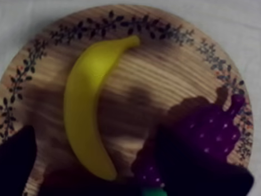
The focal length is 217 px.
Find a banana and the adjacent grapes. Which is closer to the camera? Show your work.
Banana: pixel (86, 115), depth ~ 19.5 cm
Adjacent grapes: pixel (205, 135), depth ~ 17.1 cm
Depths: 17.1 < 19.5
Closer: adjacent grapes
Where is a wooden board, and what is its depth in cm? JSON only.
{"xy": [172, 59], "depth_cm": 21.1}
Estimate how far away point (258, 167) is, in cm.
21.8
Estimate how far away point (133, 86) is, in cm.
22.1
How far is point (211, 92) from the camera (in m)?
0.209
